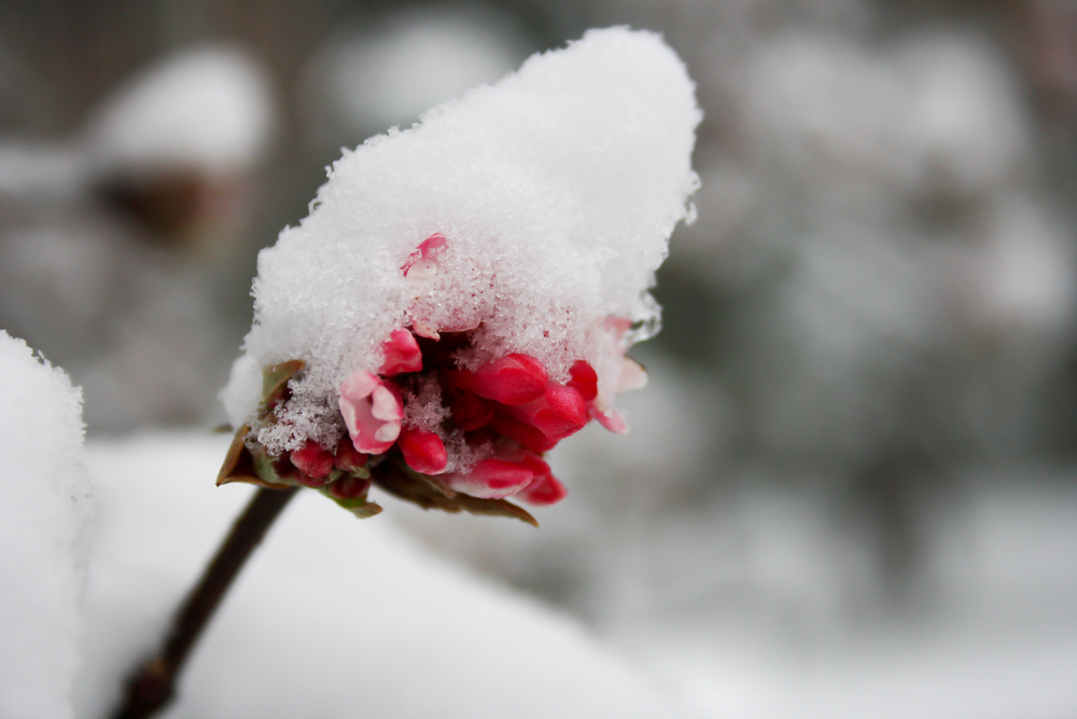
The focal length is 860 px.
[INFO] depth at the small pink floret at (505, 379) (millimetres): 77
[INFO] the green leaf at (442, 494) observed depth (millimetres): 85
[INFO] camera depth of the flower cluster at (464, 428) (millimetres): 82
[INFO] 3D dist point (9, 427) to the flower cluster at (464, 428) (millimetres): 39
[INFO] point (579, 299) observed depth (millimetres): 83
